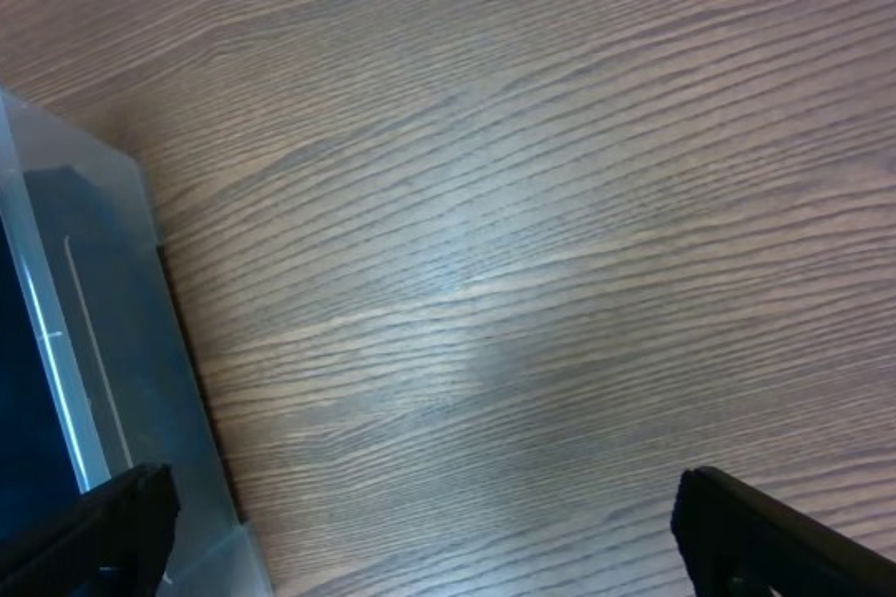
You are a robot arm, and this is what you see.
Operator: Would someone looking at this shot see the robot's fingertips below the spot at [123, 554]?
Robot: No.
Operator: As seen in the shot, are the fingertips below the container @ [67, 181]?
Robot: Yes.
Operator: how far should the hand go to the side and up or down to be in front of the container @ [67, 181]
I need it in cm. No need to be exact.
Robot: You'd go 20 cm to the left and 1 cm up.
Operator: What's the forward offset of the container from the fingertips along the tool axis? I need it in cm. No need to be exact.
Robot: 22 cm more.
